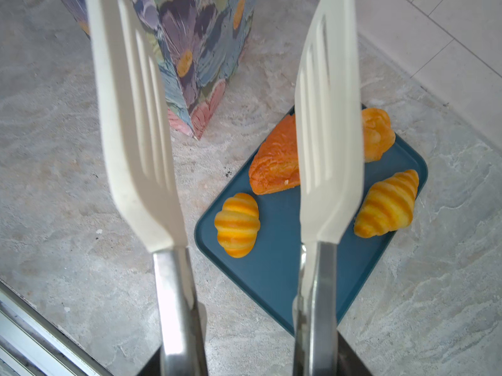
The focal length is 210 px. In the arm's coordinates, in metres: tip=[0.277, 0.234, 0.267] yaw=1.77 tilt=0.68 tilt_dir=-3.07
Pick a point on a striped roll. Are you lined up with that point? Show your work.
Striped roll: pixel (237, 224)
Where the gripper would land, going straight down: (231, 271)
Gap right in the picture ≈ 0.006 m
Gap up in the picture ≈ 0.064 m
Picture right, in the arm's axes = (cos(yaw), sin(yaw)) = (cos(1.77), sin(1.77)) = (-0.198, 0.980)
Picture up, in the arm's axes = (-sin(yaw), cos(yaw)) = (-0.980, -0.198)
Move = gap right × picture right + gap up × picture up = 0.006 × (-0.198, 0.980) + 0.064 × (-0.980, -0.198) = (-0.064, -0.007) m
Target = tip + move = (0.277, 0.234) + (-0.064, -0.007) = (0.213, 0.227) m
Length of the move = √((-0.064)² + (-0.007)²) = 0.064 m
Lined up (within 0.02 m)? 0.064 ≥ 0.02, so no
